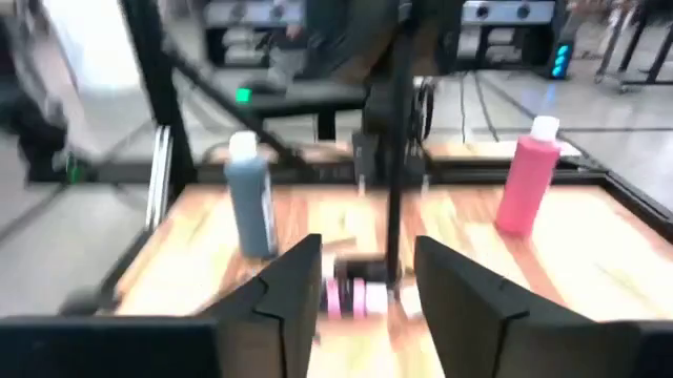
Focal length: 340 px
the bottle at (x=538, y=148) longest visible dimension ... 16.4cm
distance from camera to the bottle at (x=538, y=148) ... 42.1cm
